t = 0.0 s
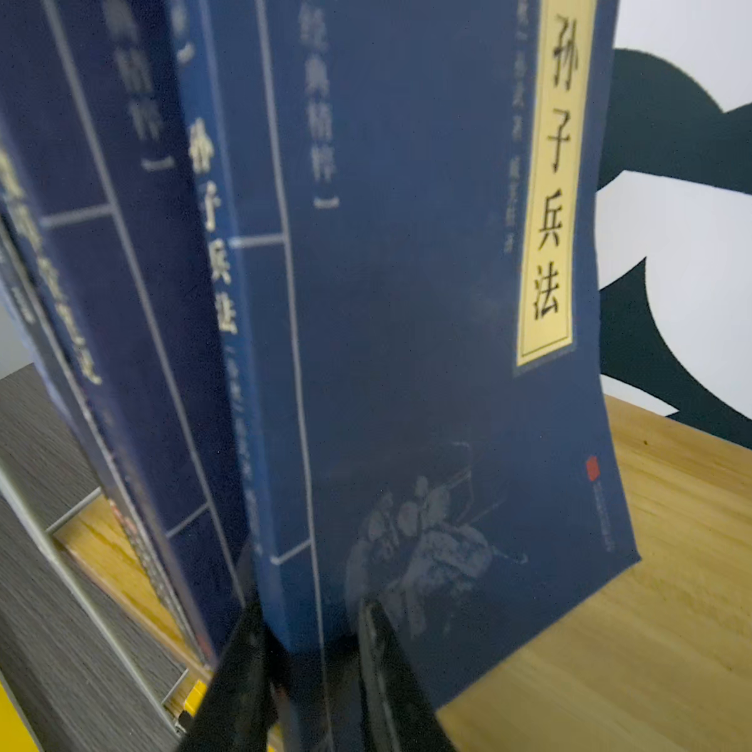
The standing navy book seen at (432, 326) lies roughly 0.07m from the fingertips.
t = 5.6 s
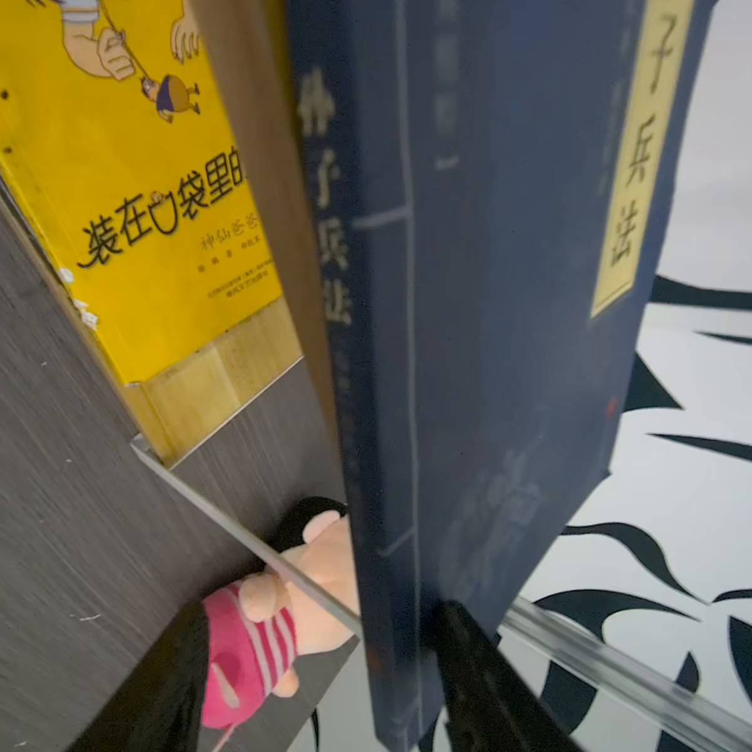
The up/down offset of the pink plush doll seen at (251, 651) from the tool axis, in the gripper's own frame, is 0.20m down.
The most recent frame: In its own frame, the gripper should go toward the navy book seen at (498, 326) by 0.03m to the right and 0.06m up.
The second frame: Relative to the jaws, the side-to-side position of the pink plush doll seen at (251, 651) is 0.05m to the left.
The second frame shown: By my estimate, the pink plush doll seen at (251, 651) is 0.29m from the camera.
